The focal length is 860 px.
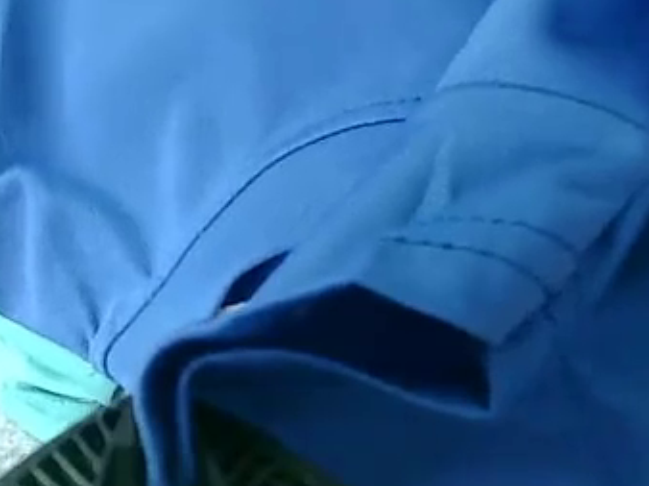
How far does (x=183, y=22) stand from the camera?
0.623 ft

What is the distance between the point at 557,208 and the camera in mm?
122

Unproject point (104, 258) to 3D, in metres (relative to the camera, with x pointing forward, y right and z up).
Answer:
(0.197, -0.051, -0.004)

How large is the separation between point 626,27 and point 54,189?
0.13 metres

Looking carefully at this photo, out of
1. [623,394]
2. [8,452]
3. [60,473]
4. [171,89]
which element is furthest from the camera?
[8,452]

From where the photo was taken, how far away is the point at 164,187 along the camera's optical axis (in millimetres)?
193

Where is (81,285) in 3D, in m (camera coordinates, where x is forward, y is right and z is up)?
(0.199, -0.057, -0.010)

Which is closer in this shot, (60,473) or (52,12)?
(60,473)

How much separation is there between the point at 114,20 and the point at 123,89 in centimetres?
1.6

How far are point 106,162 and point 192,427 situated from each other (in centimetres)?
9.5

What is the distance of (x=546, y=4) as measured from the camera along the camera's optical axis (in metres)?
0.13

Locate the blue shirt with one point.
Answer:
(411,291)

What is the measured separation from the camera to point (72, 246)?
0.20 meters

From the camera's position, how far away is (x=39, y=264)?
0.20m

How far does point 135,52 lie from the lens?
0.637 feet

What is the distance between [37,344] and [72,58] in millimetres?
77

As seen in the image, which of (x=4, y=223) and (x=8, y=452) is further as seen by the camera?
(x=8, y=452)

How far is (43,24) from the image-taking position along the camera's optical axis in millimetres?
201
